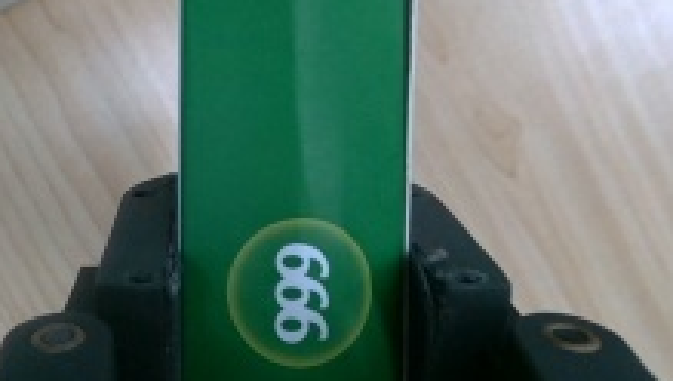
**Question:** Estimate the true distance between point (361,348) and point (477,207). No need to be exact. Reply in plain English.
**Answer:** It comes to 27 cm.

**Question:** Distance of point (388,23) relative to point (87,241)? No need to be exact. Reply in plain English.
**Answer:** Best guess: 22 cm.

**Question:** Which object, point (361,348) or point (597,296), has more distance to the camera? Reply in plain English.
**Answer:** Point (597,296) is the more distant one.

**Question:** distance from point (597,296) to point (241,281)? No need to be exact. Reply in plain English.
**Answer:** ~32 cm

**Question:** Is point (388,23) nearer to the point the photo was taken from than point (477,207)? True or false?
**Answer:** true

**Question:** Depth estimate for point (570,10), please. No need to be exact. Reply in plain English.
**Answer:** Maybe 36 cm.

